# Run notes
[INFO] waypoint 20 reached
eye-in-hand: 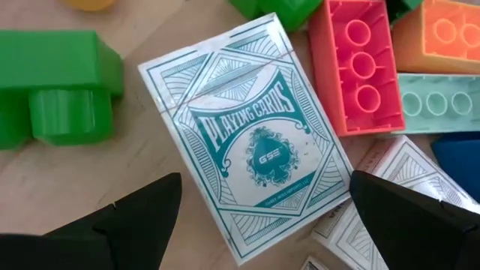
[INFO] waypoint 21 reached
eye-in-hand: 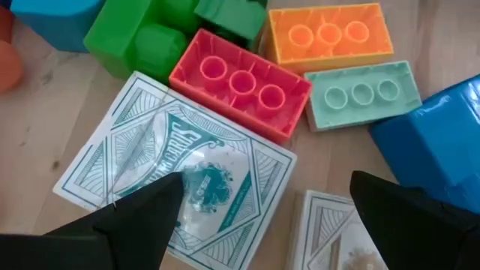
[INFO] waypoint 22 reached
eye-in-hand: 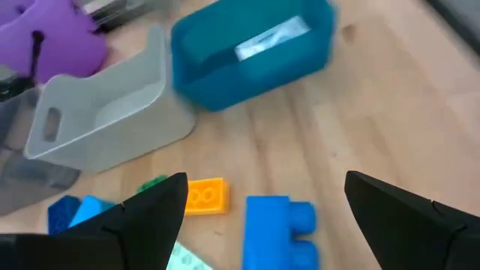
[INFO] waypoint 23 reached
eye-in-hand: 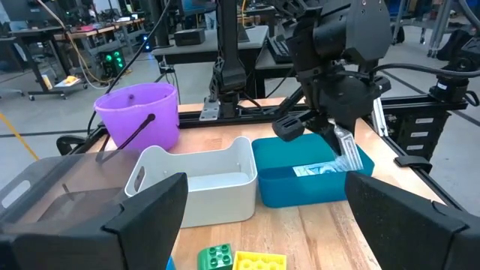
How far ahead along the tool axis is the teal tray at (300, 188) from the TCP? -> 9.3 inches
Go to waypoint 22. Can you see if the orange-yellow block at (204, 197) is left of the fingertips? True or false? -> True
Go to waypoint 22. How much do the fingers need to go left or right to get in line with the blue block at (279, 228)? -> Right: 0.8 inches
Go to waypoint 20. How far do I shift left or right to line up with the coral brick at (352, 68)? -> Right: 1.7 inches
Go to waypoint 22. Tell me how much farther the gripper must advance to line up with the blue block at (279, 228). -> 2.6 inches
